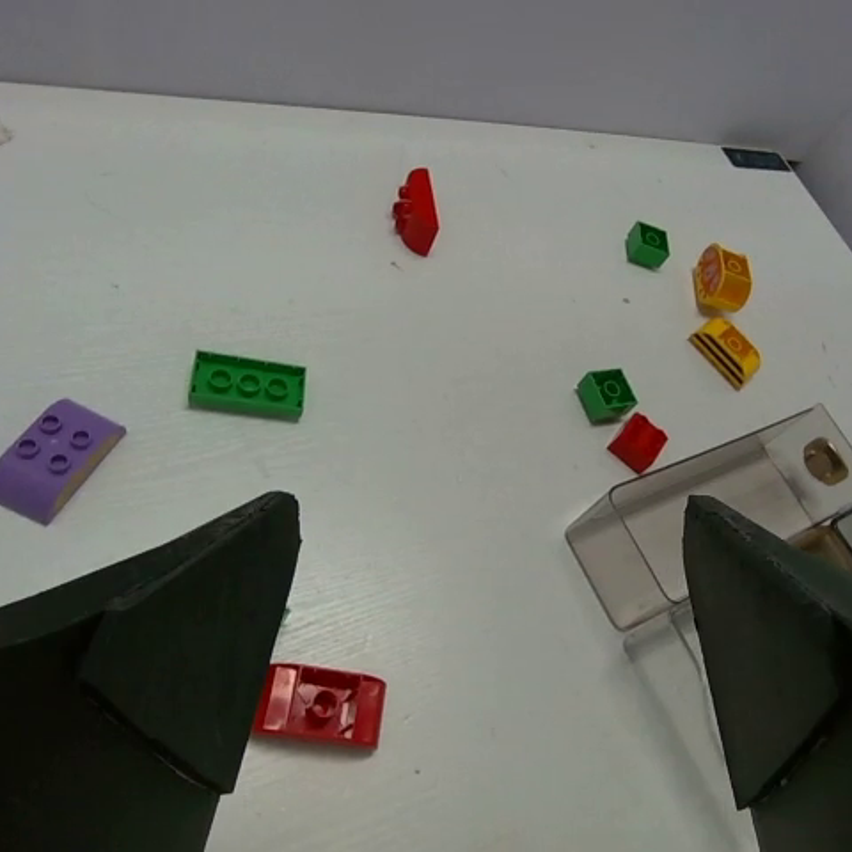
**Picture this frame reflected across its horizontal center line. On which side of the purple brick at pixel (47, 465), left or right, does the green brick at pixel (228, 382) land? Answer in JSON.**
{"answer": "right"}

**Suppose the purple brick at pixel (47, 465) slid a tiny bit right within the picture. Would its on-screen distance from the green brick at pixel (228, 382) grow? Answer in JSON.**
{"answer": "no"}

